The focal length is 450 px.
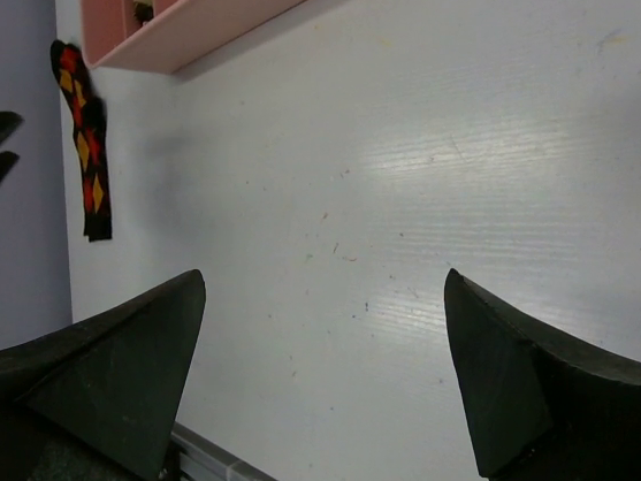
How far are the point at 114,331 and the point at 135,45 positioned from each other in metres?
0.384

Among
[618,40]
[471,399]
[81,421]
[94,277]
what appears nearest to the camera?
[81,421]

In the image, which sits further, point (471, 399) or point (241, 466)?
point (241, 466)

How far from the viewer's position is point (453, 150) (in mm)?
283

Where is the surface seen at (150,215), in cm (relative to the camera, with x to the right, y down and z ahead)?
(-21.2, -3.1, 57.0)

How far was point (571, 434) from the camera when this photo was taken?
0.066m

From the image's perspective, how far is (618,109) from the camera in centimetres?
21.9

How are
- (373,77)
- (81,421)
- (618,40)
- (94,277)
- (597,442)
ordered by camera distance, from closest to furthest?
(597,442), (81,421), (618,40), (373,77), (94,277)

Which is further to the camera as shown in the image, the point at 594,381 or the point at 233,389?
the point at 233,389

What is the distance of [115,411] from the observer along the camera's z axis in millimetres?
95

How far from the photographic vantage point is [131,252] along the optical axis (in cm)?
61.5

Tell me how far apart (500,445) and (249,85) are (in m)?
0.388

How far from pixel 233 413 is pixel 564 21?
0.442m

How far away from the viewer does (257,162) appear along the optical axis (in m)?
0.419

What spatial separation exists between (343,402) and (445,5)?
29.9cm

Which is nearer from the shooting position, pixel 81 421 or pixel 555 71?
pixel 81 421

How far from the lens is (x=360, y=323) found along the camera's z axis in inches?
13.66

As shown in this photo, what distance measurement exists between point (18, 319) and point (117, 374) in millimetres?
820

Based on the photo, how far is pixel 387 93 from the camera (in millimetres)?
314

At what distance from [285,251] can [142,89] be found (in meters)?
0.319

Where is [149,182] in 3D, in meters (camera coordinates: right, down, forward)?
(-0.213, -0.073, 0.567)

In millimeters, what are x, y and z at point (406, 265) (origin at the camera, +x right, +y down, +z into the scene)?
(60, 17, 314)

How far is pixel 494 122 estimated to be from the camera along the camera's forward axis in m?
0.263
